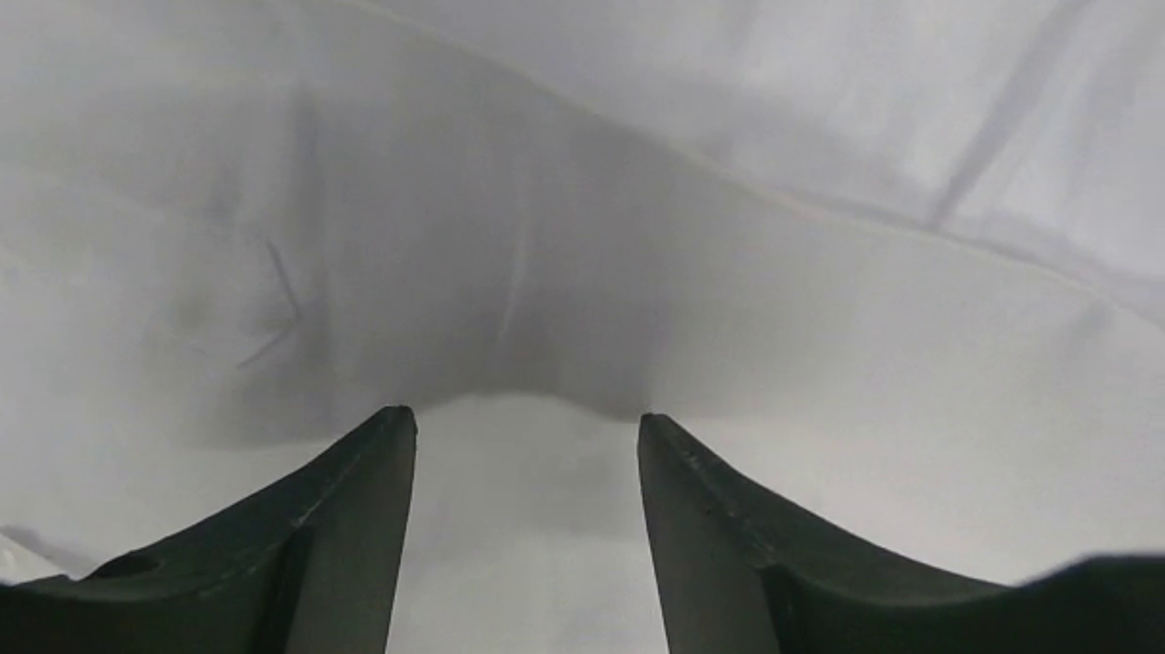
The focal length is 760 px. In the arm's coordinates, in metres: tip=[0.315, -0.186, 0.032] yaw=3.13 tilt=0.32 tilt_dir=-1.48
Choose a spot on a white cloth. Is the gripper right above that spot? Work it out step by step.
White cloth: pixel (771, 155)
Spot straight below the gripper: (527, 377)
Gap right in the picture: about 0.040 m
Gap up in the picture: about 0.054 m
Picture right, in the arm's axes = (cos(yaw), sin(yaw)) = (cos(3.13), sin(3.13)) = (-1.000, 0.012)
Picture up, in the arm's axes = (-sin(yaw), cos(yaw)) = (-0.012, -1.000)
Move = gap right * picture right + gap up * picture up = 0.040 * (-1.000, 0.012) + 0.054 * (-0.012, -1.000) = (-0.041, -0.054) m
Goal = tip + move = (0.315, -0.186) + (-0.041, -0.054) = (0.274, -0.240) m
Distance to move = sqrt((-0.041)^2 + (-0.054)^2) = 0.068 m
Lined up (within 0.02 m)? 0.068 >= 0.02, so no
